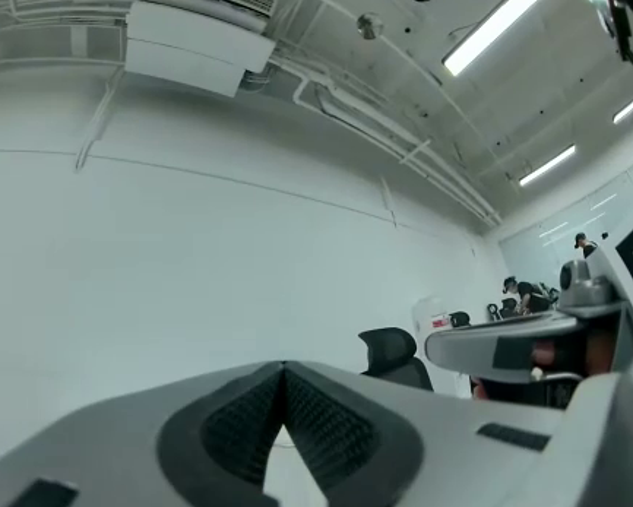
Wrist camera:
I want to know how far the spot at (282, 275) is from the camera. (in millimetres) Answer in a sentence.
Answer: From where the picture was taken, the spot at (282, 275) is about 1167 mm away.
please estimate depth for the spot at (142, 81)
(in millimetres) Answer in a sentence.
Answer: Along the camera's viewing axis, the spot at (142, 81) is 1056 mm out.
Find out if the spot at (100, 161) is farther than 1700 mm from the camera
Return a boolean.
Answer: False
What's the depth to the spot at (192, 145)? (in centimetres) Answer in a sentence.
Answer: The spot at (192, 145) has a depth from the camera of 111.5 cm.
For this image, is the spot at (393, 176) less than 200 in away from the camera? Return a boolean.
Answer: True
